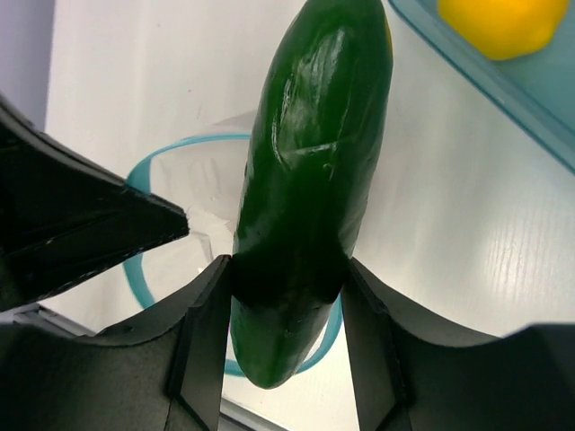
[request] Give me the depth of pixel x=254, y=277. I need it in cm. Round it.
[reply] Depth: 12 centimetres.
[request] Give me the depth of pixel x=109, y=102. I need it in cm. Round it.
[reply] Depth: 48 centimetres.
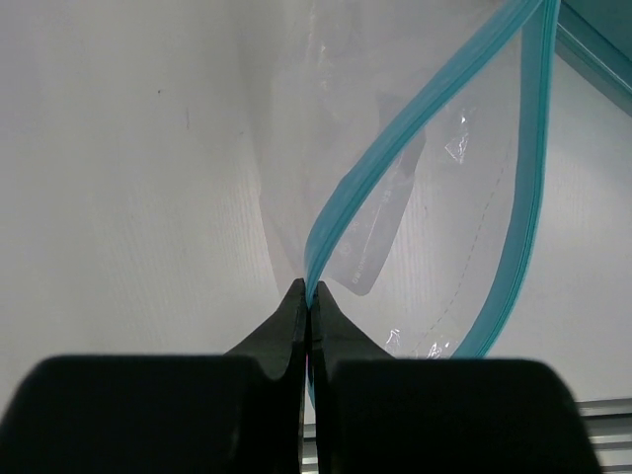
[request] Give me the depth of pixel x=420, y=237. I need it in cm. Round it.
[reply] Depth: 35 centimetres.
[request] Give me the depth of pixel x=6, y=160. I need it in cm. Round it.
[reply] Depth: 34 centimetres.
